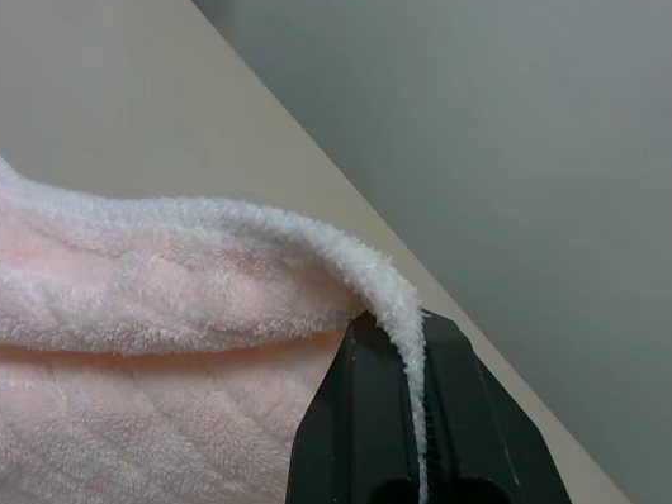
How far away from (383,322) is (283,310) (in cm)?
1.9

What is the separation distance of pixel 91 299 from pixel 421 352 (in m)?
0.066

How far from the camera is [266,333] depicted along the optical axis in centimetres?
8.8

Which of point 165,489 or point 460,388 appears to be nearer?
point 460,388

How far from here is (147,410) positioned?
101 millimetres

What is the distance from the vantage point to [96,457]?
0.345 ft

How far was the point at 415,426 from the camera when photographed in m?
0.068

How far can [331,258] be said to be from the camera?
0.266 ft

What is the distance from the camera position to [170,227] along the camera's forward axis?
97 millimetres

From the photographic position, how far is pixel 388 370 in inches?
2.80

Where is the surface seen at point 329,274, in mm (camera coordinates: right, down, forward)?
(-1, 4, 82)

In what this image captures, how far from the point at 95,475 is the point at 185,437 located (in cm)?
2.5

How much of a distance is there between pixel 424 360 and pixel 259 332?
30 mm

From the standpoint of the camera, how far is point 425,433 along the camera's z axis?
2.67 inches

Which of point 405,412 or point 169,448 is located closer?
point 405,412

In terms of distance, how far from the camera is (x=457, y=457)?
0.202 ft

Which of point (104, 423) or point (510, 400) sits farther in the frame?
point (104, 423)

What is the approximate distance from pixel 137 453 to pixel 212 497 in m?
0.019

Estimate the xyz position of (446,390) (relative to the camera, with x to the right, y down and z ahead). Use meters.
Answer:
(0.015, 0.019, 0.068)

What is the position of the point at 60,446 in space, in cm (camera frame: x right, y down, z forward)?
(-5.9, 4.2, 10.5)

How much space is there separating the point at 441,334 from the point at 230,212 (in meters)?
0.042
